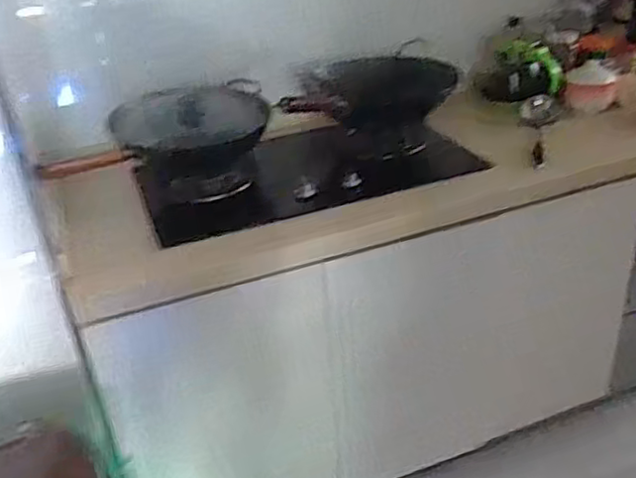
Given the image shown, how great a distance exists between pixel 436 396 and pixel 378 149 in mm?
599

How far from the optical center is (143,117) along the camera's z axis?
4.451ft

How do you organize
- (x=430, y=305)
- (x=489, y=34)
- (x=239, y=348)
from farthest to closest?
(x=489, y=34)
(x=430, y=305)
(x=239, y=348)

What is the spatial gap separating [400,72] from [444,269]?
1.439ft

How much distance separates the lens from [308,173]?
1436 mm

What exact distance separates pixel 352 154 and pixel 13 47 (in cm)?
77.2

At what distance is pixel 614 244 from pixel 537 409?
43.4cm

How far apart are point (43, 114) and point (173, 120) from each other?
1.185 feet

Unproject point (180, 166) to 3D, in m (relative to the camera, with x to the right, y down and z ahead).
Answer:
(-0.284, -0.151, 1.346)

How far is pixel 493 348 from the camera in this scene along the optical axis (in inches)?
60.51

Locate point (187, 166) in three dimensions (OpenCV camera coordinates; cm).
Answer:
(-27.1, -15.1, 135.0)

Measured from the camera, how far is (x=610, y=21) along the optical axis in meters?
1.550

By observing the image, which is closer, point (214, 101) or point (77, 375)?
point (77, 375)

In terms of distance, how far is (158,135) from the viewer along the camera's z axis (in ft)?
4.395

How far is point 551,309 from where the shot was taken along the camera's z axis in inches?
63.96

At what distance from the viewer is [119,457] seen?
1247 mm

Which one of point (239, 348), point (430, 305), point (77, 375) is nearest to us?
point (77, 375)

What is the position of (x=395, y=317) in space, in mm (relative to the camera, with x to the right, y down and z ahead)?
(176, 178, 1471)

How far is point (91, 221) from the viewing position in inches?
48.37

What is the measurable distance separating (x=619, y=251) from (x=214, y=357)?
3.175ft

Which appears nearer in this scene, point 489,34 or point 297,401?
point 297,401

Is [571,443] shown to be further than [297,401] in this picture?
Yes

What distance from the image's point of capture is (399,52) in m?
1.522
